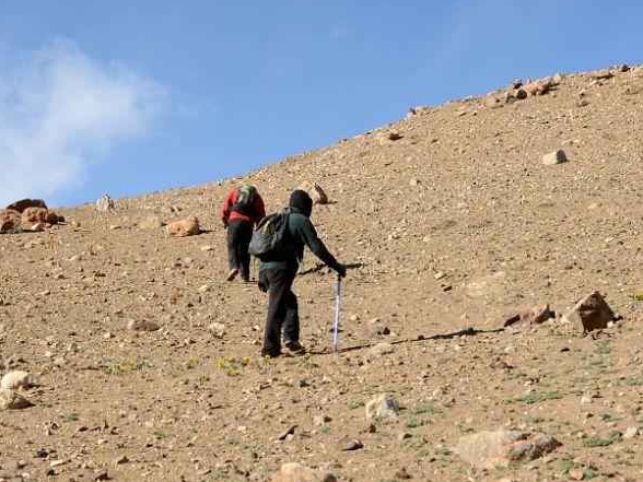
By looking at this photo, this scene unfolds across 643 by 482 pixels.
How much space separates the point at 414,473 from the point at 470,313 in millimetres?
6845

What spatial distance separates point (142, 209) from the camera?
88.8 ft

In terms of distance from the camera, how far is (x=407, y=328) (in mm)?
15401

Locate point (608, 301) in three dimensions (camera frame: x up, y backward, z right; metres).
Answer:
(-0.82, -14.87, 3.86)

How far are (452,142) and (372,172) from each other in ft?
9.47

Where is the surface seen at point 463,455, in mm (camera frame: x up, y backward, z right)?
(-1824, -9211, 1199)

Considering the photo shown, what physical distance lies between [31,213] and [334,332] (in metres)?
11.4

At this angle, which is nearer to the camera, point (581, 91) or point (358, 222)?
point (358, 222)

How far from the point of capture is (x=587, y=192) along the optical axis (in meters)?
22.3

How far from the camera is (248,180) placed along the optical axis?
3059cm

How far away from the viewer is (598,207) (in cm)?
2098

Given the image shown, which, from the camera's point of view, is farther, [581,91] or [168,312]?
[581,91]

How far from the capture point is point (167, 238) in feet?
75.0

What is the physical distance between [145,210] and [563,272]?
41.9 ft

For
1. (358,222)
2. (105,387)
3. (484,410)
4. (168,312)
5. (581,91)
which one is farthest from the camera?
(581,91)

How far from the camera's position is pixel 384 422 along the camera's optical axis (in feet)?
34.9

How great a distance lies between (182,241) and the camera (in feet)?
74.2

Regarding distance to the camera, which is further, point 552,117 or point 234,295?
point 552,117

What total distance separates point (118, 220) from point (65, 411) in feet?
43.5

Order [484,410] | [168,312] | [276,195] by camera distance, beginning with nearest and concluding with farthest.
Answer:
1. [484,410]
2. [168,312]
3. [276,195]

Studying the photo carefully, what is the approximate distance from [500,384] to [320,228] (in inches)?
461

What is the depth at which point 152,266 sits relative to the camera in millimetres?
20571

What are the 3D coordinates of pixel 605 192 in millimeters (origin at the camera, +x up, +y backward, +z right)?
(944, -22040, 5627)
